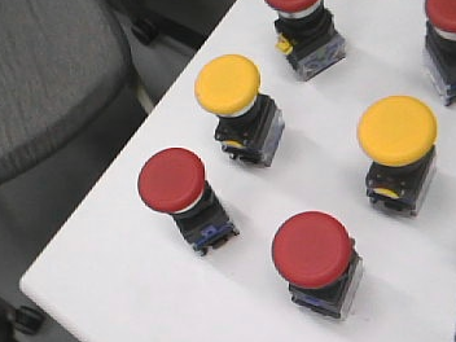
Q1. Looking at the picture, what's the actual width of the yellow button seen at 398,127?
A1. 3.7 cm.

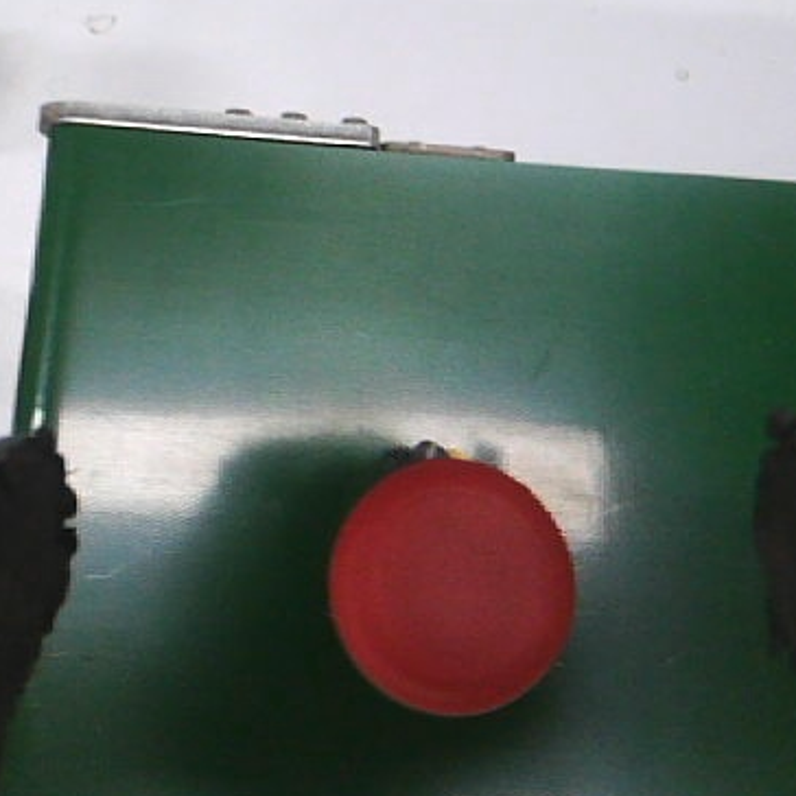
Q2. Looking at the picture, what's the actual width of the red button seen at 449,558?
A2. 3.9 cm.

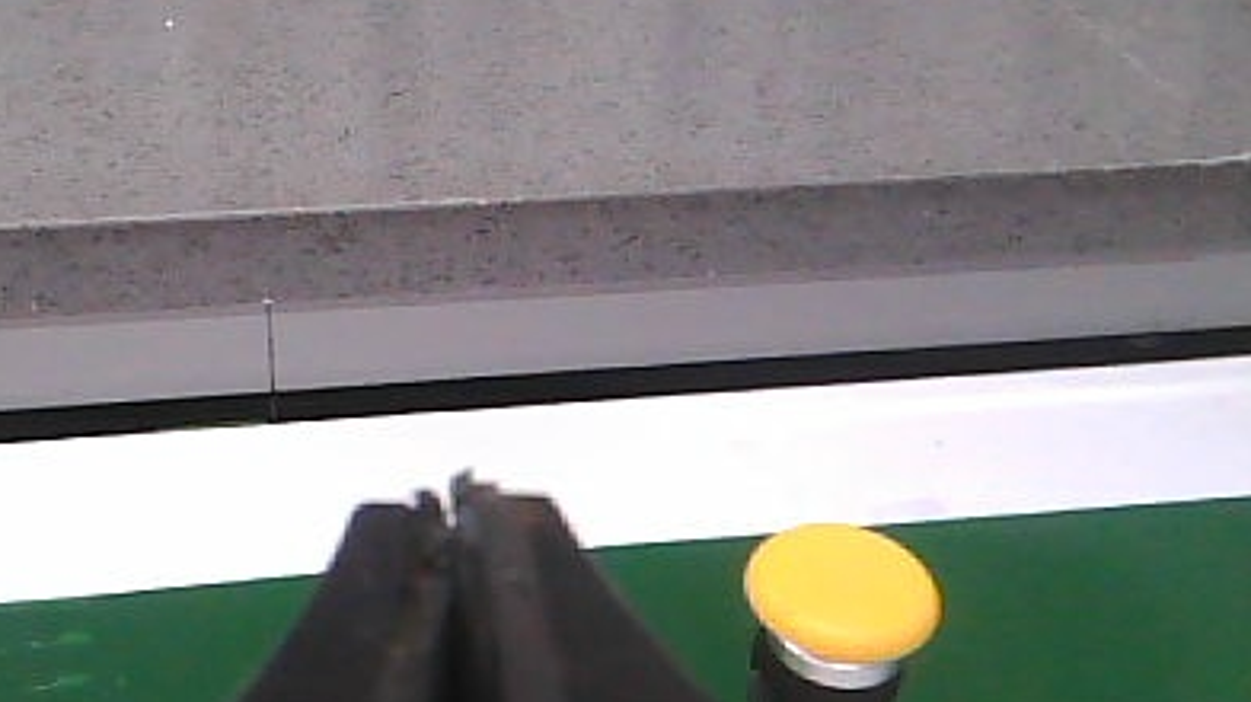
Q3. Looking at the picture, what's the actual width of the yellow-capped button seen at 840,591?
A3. 4.0 cm.

